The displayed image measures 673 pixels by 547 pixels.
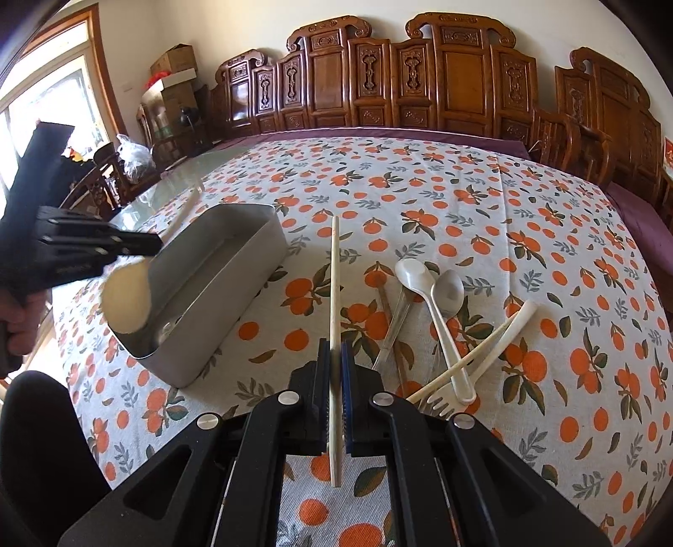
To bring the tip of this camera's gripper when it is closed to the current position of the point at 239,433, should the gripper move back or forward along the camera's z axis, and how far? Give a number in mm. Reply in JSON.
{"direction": "back", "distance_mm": 62}

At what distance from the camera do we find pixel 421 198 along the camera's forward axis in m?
0.335

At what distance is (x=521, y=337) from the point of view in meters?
0.171

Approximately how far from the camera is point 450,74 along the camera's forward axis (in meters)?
0.782

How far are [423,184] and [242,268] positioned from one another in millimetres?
296

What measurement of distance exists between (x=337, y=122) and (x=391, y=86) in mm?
359

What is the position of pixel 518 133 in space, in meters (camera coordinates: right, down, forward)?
(0.799, -0.656, 0.774)

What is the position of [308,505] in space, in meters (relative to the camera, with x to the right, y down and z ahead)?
(-0.016, 0.139, 0.118)

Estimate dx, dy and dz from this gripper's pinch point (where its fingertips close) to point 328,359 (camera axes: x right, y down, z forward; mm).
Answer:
(-4, -5, -25)

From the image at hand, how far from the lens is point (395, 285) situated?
233mm

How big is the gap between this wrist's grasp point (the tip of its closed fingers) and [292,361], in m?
0.079

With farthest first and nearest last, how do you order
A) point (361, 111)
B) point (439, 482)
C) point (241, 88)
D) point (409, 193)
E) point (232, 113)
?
point (232, 113)
point (241, 88)
point (361, 111)
point (409, 193)
point (439, 482)

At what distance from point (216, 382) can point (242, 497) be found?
173mm

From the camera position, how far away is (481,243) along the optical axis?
0.254 metres

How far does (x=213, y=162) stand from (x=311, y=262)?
0.671 metres

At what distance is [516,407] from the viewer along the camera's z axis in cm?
13.5

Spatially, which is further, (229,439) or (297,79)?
(297,79)

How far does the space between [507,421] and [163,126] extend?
2.263 meters

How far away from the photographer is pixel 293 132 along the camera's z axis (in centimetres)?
124.3

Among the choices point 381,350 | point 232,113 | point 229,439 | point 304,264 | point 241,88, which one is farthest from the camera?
point 232,113

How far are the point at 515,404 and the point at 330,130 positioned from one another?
1.322 metres

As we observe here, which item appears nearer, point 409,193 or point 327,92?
point 409,193

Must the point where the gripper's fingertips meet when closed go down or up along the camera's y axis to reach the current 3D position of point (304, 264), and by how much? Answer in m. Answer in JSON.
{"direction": "up", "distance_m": 0.057}

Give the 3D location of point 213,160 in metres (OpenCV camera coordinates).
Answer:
(-0.408, -0.415, 0.728)

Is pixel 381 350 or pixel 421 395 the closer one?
pixel 421 395

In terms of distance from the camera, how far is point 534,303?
0.605 feet

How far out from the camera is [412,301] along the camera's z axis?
218 mm
